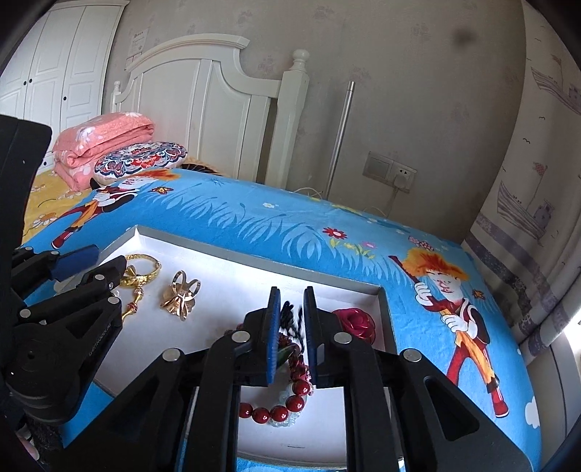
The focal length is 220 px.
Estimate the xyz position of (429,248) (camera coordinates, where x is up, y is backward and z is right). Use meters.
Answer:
(-0.018, -0.395, 0.277)

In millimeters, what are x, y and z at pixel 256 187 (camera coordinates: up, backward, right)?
(108, -447, -72)

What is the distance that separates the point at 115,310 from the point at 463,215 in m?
0.890

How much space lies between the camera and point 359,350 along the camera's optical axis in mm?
68

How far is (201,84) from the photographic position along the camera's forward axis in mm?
752

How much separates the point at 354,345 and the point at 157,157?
774 mm

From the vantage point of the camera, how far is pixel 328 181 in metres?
0.703

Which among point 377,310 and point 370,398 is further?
point 377,310

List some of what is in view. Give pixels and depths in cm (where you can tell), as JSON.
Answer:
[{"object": "red bead bracelet", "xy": [287, 403]}, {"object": "green pendant", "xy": [287, 354], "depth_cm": 14.9}, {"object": "red rose", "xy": [354, 321], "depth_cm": 18.1}, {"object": "curtain", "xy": [527, 182]}]

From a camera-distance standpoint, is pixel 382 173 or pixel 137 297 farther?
pixel 382 173

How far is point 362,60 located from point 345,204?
1.773ft

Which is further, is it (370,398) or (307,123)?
(307,123)

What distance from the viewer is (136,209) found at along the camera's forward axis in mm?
304

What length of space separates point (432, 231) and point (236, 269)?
0.742 metres

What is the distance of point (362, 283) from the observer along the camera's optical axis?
21.7 centimetres

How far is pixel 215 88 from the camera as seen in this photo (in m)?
0.740

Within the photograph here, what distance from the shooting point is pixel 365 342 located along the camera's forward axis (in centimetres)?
7.2

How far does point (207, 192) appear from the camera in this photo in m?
0.396
